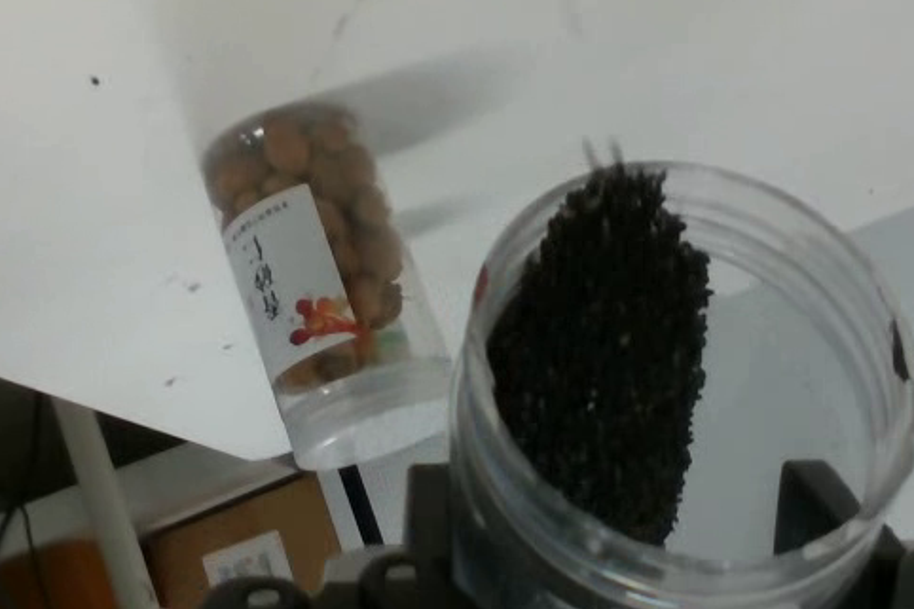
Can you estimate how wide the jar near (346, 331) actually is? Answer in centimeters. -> 6.0 cm
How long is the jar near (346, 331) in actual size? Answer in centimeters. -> 13.0 cm
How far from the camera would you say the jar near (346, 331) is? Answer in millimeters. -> 385 mm
